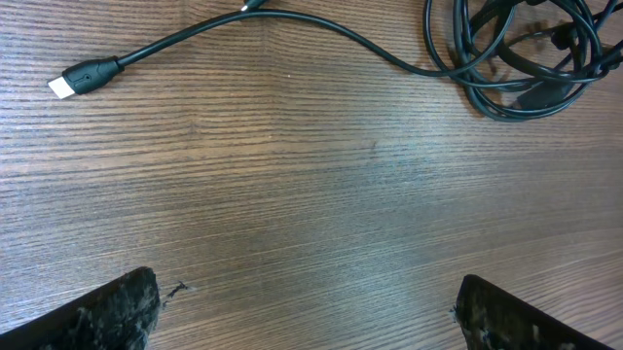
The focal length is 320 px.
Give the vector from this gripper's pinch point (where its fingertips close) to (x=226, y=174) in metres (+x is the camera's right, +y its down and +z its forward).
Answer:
(-0.043, -0.034, 0.066)

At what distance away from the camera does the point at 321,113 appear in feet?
0.573

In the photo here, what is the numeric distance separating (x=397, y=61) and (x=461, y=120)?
71 millimetres

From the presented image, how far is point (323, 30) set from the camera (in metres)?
0.165

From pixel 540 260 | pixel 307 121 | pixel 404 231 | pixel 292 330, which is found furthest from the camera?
pixel 540 260

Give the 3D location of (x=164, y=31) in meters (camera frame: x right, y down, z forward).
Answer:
(-0.064, -0.063, 0.137)

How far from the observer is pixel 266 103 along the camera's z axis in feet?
0.529

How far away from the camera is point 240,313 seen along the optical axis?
7.11 inches

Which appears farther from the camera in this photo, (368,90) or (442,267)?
(442,267)

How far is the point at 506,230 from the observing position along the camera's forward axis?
264 mm

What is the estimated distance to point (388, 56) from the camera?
0.589ft

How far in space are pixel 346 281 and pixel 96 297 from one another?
0.518 feet

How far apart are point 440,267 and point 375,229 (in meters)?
0.074

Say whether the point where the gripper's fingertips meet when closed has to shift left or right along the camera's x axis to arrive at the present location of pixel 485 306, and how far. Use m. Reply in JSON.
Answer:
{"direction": "right", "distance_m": 0.046}

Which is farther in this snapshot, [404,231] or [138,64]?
[404,231]

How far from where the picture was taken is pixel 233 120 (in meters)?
0.157

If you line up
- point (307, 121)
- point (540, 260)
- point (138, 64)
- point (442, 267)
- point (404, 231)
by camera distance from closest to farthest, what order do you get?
point (138, 64), point (307, 121), point (404, 231), point (442, 267), point (540, 260)

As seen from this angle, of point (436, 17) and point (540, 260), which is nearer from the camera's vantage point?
point (436, 17)

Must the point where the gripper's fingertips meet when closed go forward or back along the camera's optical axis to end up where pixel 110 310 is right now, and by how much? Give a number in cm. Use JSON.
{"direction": "back", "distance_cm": 2.2}

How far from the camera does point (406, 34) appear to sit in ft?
0.609

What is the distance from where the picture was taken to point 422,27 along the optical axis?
18.8cm

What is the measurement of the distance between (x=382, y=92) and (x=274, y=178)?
8.2 centimetres

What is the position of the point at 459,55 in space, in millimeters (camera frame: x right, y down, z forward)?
(88, -72, 187)

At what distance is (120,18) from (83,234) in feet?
0.313

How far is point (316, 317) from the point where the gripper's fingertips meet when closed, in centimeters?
12.2

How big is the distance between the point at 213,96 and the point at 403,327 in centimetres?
21.0

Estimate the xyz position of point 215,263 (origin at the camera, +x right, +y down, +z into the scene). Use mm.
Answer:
(-52, 47, 169)
